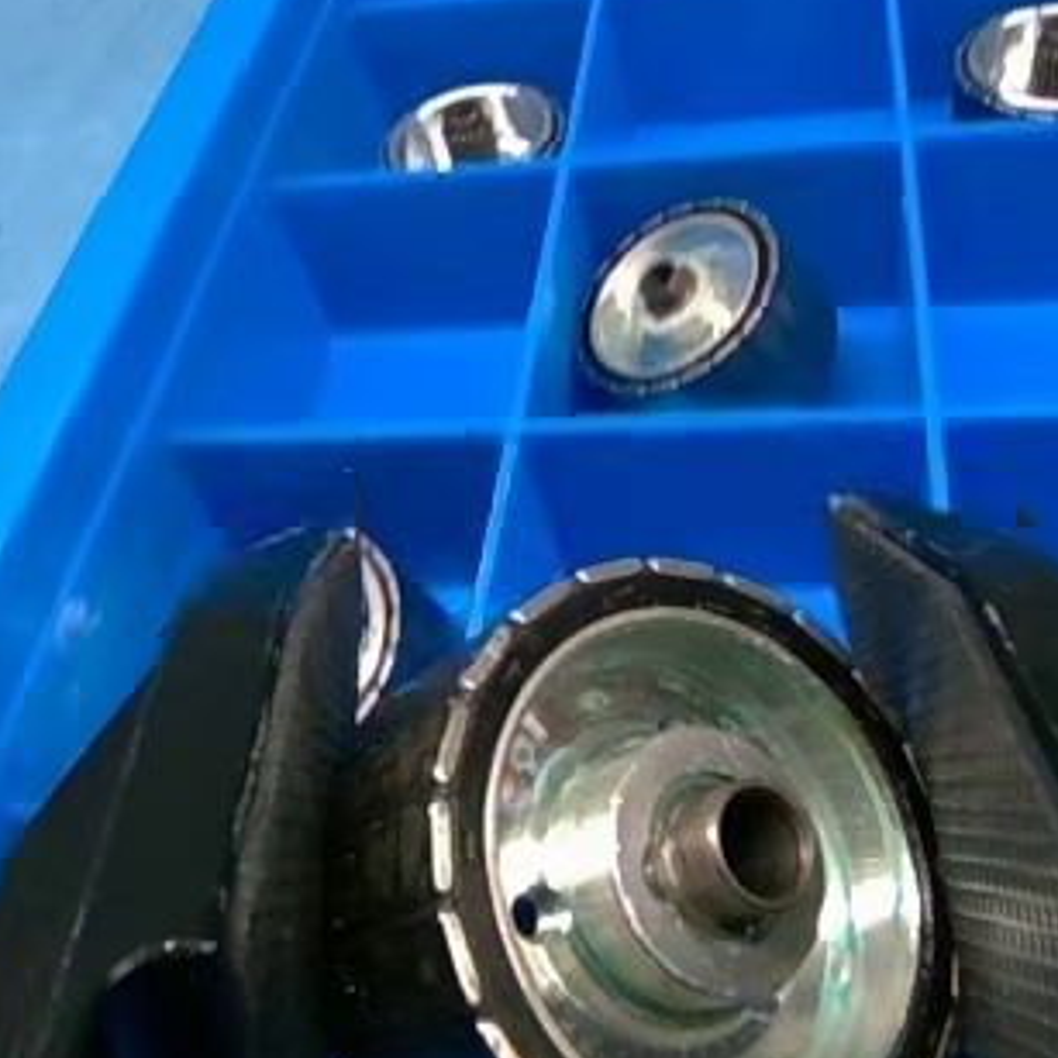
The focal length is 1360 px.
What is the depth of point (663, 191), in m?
0.213
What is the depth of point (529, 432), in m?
0.176
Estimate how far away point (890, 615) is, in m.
0.095
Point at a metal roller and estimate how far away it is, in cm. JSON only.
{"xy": [639, 932], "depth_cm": 7.9}
